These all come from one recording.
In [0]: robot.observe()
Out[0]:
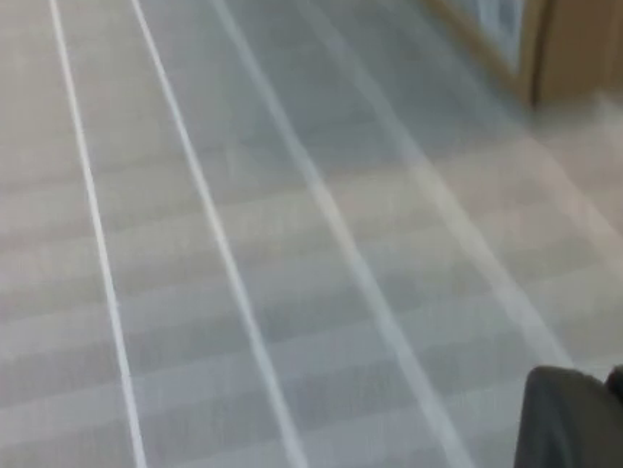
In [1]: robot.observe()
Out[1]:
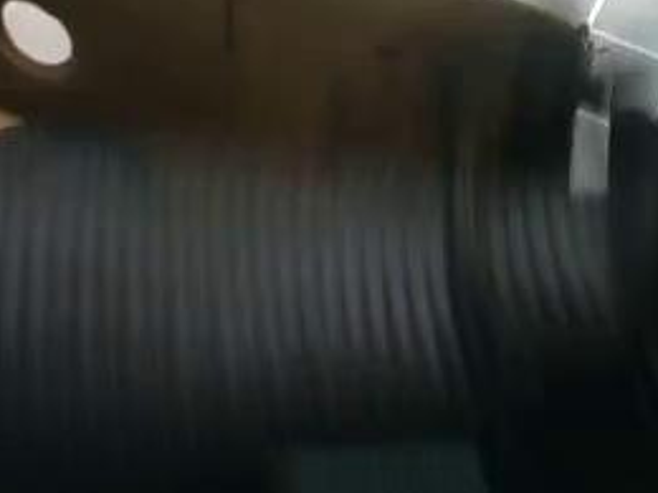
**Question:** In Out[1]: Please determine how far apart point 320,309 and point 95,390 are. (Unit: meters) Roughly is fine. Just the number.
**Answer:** 0.03

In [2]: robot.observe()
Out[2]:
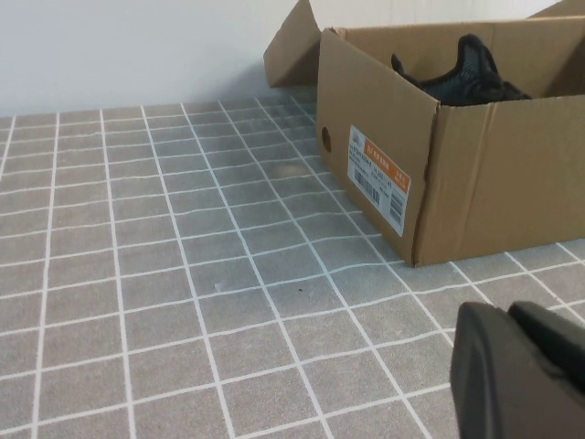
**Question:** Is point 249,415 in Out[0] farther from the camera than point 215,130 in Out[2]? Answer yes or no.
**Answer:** No

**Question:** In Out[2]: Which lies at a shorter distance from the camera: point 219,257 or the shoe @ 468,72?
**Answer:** point 219,257

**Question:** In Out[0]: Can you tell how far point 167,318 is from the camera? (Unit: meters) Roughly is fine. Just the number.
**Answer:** 0.33

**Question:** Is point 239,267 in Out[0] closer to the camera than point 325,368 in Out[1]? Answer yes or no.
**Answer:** No

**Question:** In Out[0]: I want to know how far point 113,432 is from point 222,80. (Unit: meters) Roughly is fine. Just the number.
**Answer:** 0.23

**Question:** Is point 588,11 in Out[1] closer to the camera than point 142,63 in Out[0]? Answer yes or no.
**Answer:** No

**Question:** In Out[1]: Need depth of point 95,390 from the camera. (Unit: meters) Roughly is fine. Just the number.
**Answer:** 0.18

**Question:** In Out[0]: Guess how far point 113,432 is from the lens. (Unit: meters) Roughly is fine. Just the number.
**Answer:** 0.28

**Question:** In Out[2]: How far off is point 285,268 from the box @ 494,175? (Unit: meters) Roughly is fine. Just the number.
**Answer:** 0.16

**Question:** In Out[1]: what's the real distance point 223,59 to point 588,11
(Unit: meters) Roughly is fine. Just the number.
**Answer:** 0.20

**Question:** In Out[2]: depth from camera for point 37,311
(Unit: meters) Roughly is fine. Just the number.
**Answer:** 0.37

